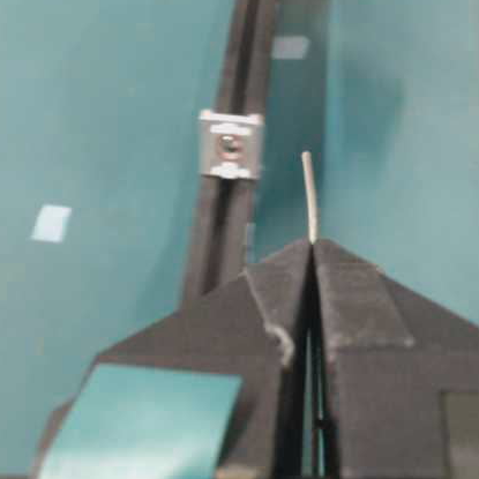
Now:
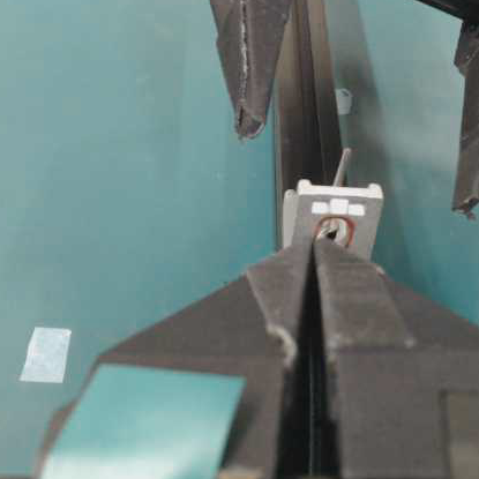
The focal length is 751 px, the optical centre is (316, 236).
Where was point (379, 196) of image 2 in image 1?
[259, 122]
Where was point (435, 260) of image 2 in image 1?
[342, 181]
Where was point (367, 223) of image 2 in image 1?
[252, 140]
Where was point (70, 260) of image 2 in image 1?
[75, 163]
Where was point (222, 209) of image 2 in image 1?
[188, 135]
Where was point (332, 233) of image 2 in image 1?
[229, 147]
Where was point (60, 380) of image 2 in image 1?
[58, 240]
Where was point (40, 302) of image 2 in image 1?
[51, 190]
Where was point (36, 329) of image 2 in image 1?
[46, 207]
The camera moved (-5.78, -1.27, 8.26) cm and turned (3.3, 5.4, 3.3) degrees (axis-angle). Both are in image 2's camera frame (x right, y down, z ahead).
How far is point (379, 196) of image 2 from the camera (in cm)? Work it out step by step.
Same point in image 1: (259, 122)
Lens distortion: small
Without the rotation = (259, 122) rotated by (-3.3, -5.4, -3.3) degrees = (182, 170)
Shift in x = 182 - 379 = -197 px
Pixels from centre = 182 - 316 = -134 px
Depth = (focal length × move right - pixels from centre × move ahead) / shift = (751 × (-5.78) - (-134) × 8.26) / (-197) = (-4340.78 - (-1106.84)) / (-197) = -3233.94 / (-197) = 16.4 cm
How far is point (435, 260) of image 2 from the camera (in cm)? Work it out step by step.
Same point in image 1: (342, 181)
Lens distortion: small
Without the rotation = (342, 181) rotated by (-3.3, -5.4, -3.3) degrees = (269, 225)
Shift in x = 269 - 435 = -166 px
Pixels from centre = 269 - 316 = -47 px
Depth = (focal length × move right - pixels from centre × move ahead) / shift = (751 × (-5.78) - (-47) × 8.26) / (-166) = (-4340.78 - (-388.22)) / (-166) = -3952.56 / (-166) = 23.8 cm
